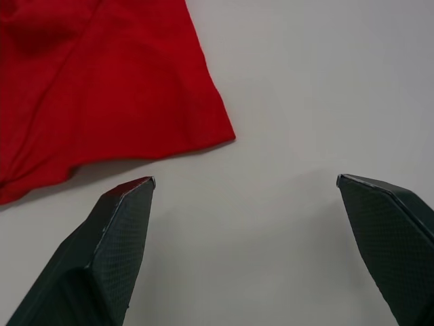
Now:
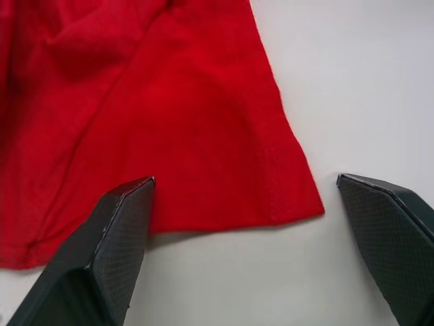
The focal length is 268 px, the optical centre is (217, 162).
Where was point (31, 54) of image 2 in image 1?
out of view
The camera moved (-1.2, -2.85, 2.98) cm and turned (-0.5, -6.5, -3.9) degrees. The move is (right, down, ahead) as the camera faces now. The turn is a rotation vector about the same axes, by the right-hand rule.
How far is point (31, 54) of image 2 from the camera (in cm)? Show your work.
Match in image 1: out of view, so can't triangulate
Depth: about 12.3 cm
